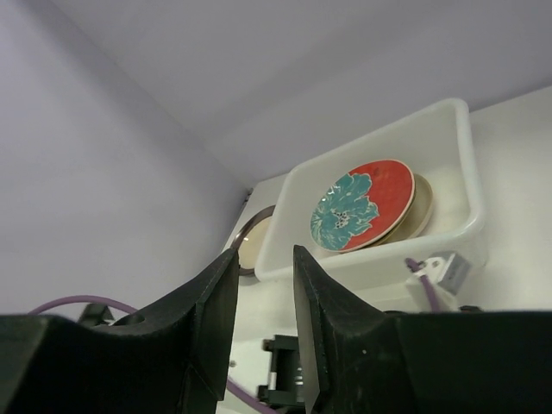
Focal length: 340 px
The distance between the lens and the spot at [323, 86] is 0.815 m.
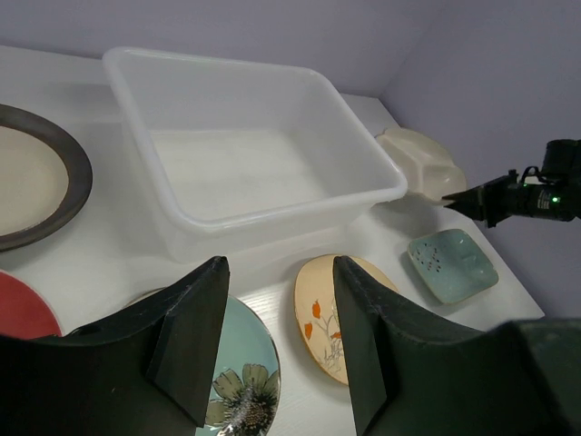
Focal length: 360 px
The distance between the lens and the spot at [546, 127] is 0.728 m.
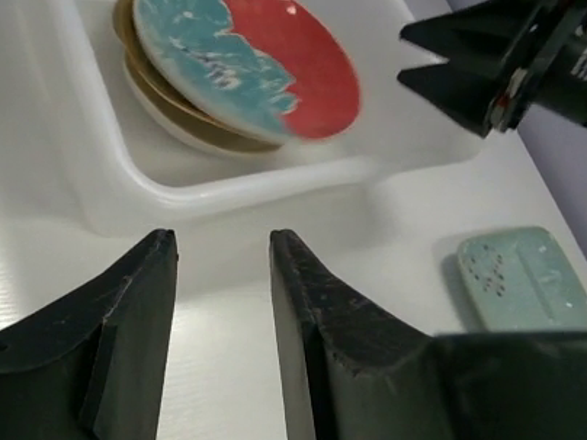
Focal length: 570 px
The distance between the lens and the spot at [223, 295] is 0.455 m.
